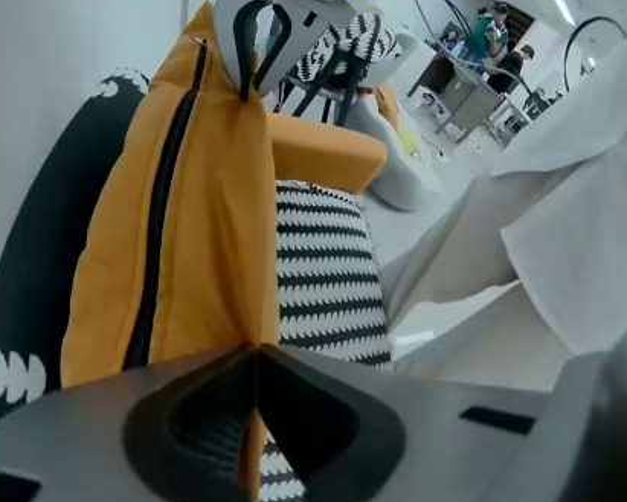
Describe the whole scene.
Grippers at the top and bottom of the view are at an orange fabric item with a black zipper, which looks like a cushion or its cover. Around it are black-and-white patterned upholstery, an orange padded block and draped pale fabric. In the background, people are near desks in a bright white room.
depth of the orange cushion near (197, 218)
Measure in inches. Use a full sentence.
The orange cushion near (197, 218) has a depth from the camera of 4.7 in.
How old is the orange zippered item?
Can't tell from the photo
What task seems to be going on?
Handling a zippered orange cushion or cover
Distance from camera to point (179, 22): does it exceed 7.8 in? True or false?
True
Let me know the depth of point (57, 283). Measure in inches. Tell me briefly.
The range from the camera to point (57, 283) is 5.2 in.
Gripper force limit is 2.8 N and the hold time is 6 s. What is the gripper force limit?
The gripper force limit is 2.8 N.
